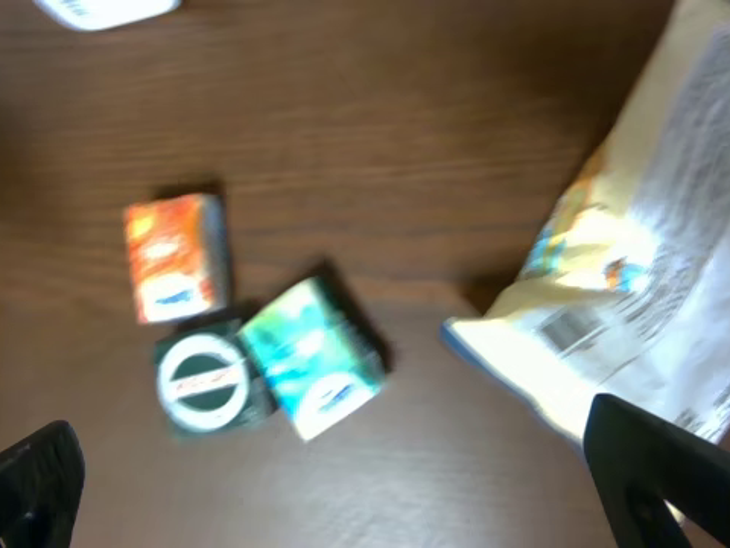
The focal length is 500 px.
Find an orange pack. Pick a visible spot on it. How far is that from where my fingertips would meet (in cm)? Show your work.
Where the fingertips would meet: pixel (318, 453), depth ≈ 9.5 cm
Orange pack: pixel (174, 227), depth ≈ 29.6 cm
Forward = object depth - fingertip depth = 29.6 - 9.5 = 20.1 cm
Right of the fingertips ≈ -8.7 cm
Down from the fingertips ≈ -6.2 cm
Distance = √(forward² + right² + down²) = √(20.1² + (-8.7)² + (-6.2)²) = 22.8 cm
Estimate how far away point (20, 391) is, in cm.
36.3
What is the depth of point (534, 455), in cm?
26.5
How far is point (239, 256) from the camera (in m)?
0.316
